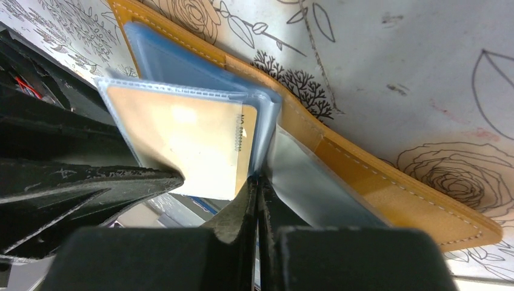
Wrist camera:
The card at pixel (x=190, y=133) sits 5.5cm from the gripper's fingertips.
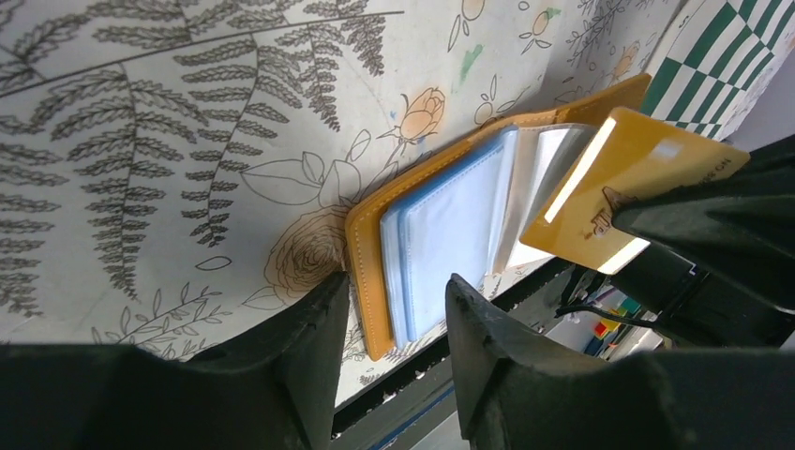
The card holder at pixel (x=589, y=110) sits 11.0cm from the gripper's fingertips.
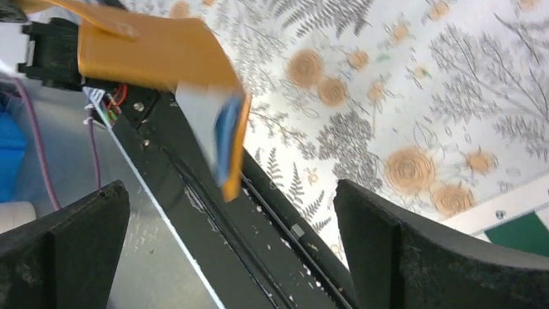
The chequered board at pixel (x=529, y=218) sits 25.8cm from the gripper's fingertips.
